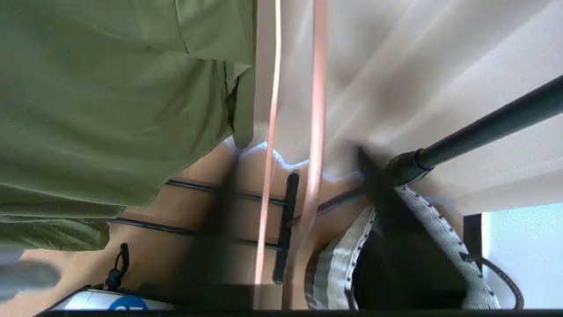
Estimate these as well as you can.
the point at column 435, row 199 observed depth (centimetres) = 116.9
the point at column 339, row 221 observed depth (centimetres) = 104.8
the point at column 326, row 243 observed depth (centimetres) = 102.2
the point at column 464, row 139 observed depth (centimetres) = 23.3
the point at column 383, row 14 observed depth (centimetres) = 43.9
